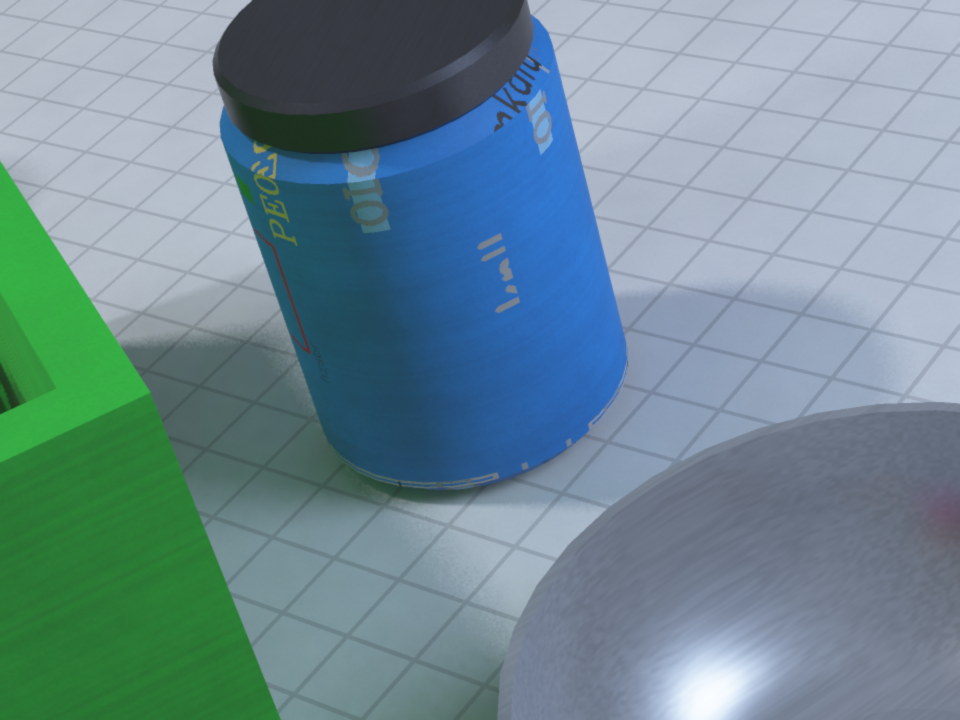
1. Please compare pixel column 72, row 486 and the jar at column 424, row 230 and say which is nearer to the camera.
pixel column 72, row 486
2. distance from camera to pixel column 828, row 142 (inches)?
roughly 30 in
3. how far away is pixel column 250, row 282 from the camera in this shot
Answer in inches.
roughly 30 in
